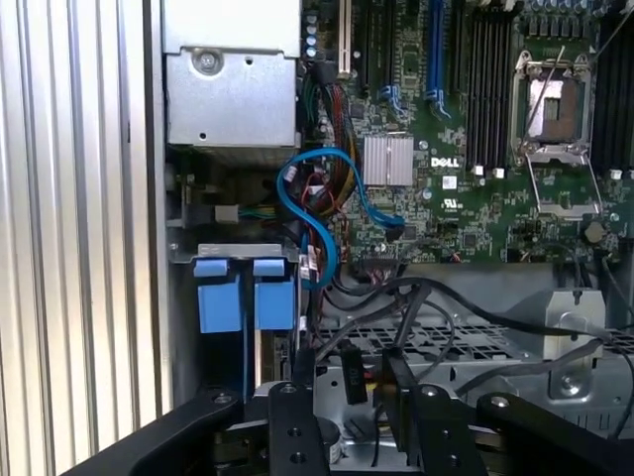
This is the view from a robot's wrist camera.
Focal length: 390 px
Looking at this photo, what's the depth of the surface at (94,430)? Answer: Close to 36.0 centimetres.
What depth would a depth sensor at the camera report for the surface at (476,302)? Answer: Somewhere near 38.7 centimetres.
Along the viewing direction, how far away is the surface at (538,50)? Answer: Its depth is about 35.3 centimetres.
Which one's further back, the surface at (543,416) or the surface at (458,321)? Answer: The surface at (458,321), I'd say.
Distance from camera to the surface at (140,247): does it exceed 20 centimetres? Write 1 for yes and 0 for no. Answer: 1
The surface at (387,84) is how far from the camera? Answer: The surface at (387,84) sits about 34.0 centimetres away.
